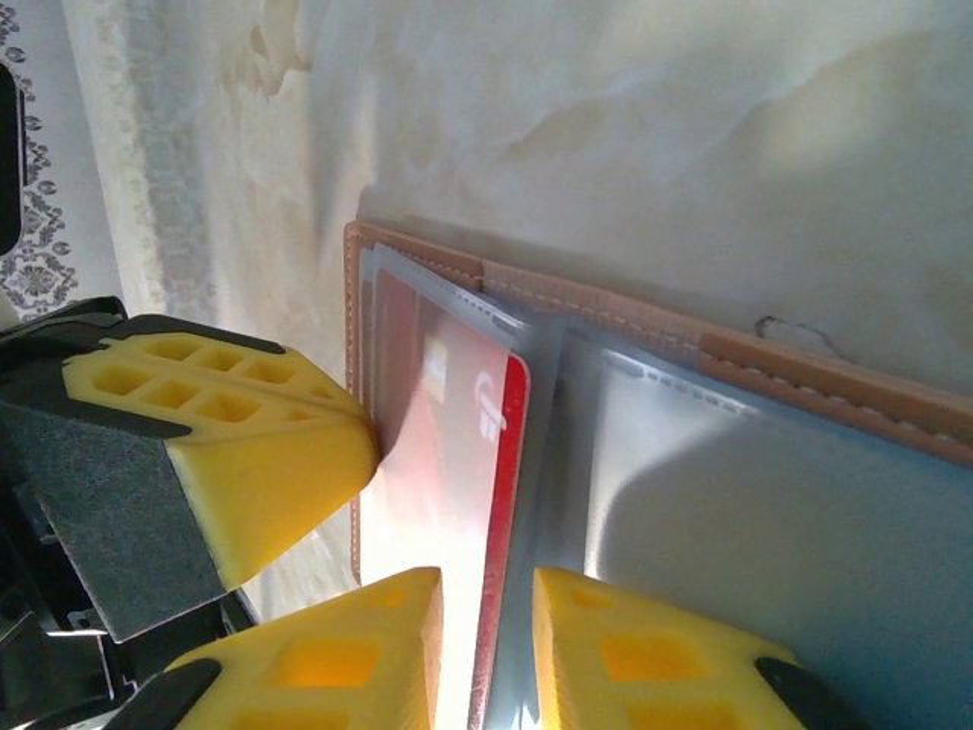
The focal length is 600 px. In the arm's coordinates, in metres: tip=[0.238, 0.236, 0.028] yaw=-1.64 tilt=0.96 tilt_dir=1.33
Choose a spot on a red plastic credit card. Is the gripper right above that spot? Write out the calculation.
Red plastic credit card: at (456, 441)
Going straight down, the gripper lands at: (566, 561)
Error right in the picture: about -0.026 m
Error up in the picture: about 0.013 m
Picture right, in the arm's axes = (cos(yaw), sin(yaw)) = (cos(-1.64), sin(-1.64)) = (-0.069, -0.998)
Picture up, in the arm's axes = (-sin(yaw), cos(yaw)) = (0.998, -0.069)
Move = error right * picture right + error up * picture up = -0.026 * (-0.069, -0.998) + 0.013 * (0.998, -0.069) = (0.015, 0.025) m
Target = tip + move = (0.238, 0.236) + (0.015, 0.025) = (0.253, 0.261) m
Length of the move = sqrt(0.015^2 + 0.025^2) = 0.029 m
Lined up (within 0.02 m)? 0.029 >= 0.02, so no
